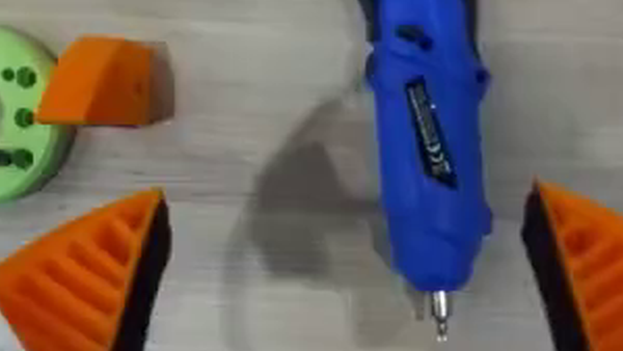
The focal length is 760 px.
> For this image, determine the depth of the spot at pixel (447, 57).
Approx. 33.0cm.
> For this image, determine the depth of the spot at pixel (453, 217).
Approx. 33.0cm.
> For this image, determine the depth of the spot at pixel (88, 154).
Approx. 38.5cm.
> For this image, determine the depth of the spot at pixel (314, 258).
Approx. 38.0cm.
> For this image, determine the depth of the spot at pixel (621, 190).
Approx. 36.7cm.
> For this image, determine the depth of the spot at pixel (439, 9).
Approx. 33.0cm.
